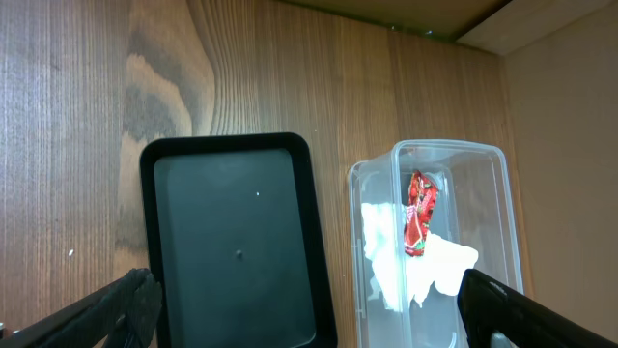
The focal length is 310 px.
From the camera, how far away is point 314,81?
17.59 inches

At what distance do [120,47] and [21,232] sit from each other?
21.9 centimetres

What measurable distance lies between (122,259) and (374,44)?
1.491 ft

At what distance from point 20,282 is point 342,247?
34.3 centimetres

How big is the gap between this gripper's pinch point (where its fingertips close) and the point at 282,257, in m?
0.30

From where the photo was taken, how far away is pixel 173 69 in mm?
377

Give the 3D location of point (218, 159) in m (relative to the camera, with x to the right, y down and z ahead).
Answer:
(-0.110, -0.017, 0.380)

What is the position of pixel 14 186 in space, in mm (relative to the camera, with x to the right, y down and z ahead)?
(-288, 12, 304)

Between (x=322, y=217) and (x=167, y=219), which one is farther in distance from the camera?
(x=322, y=217)

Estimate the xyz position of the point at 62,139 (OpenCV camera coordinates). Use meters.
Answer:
(-0.258, -0.036, 0.324)

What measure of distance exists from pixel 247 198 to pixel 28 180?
0.718 ft

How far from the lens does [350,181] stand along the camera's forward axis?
44.3cm

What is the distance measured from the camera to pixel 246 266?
0.37m

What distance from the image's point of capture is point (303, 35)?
45.2cm

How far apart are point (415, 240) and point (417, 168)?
4.41 inches

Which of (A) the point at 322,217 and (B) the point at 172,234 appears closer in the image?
(B) the point at 172,234

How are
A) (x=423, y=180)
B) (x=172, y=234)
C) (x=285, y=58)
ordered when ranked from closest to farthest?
(x=172, y=234) → (x=285, y=58) → (x=423, y=180)

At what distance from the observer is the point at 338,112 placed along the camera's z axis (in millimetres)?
453

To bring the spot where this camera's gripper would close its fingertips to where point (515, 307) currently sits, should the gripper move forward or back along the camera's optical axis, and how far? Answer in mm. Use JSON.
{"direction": "back", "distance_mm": 25}

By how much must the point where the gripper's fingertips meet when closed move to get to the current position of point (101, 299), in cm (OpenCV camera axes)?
(-4.7, -0.5, -2.3)

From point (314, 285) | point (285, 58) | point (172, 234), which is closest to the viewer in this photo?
point (172, 234)

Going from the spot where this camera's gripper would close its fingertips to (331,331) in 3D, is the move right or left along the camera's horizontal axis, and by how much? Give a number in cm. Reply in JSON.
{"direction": "right", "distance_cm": 2.8}

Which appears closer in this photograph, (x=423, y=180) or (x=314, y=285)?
(x=314, y=285)

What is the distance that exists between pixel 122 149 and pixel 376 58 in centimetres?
38.0

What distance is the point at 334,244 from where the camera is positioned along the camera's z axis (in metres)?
0.42

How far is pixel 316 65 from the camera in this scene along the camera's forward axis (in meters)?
0.45

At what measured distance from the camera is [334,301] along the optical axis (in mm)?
409
